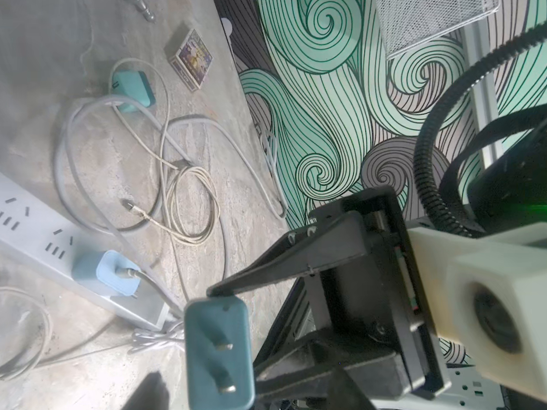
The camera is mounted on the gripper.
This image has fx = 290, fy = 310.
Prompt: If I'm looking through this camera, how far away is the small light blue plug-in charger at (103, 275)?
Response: The depth is 24.1 centimeters.

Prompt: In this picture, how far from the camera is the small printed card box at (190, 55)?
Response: Roughly 47.2 centimeters.

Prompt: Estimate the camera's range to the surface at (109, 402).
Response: Looks like 29.0 centimeters.

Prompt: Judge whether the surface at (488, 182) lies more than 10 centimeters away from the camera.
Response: yes

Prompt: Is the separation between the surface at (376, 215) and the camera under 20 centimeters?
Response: yes

